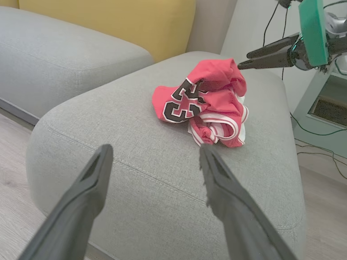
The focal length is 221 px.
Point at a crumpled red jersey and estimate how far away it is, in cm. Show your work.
Location: (203, 101)
Edges: (153, 106), (243, 102)
Size in pixels = sqrt((243 - 153)**2 + (106 - 102)**2) = 90 px
Actual size ~ 17.2 cm
Distance = focal length * actual size / size in pixels = 221 * 17.2 / 90 = 42.2 cm
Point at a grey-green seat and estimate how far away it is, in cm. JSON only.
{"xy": [145, 180], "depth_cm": 36.1}
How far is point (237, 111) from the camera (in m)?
0.386
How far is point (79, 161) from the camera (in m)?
0.398
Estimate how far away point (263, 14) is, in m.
1.264
